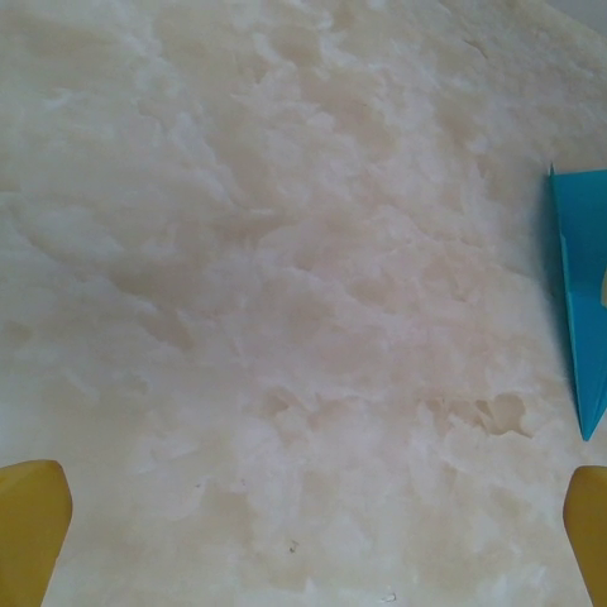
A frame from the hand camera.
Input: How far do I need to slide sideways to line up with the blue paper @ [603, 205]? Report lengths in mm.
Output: right: 212 millimetres
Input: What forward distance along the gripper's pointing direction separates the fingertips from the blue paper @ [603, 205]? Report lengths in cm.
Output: 29.2 centimetres
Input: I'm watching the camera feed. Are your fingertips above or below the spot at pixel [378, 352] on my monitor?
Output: below
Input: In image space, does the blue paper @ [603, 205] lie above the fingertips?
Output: yes
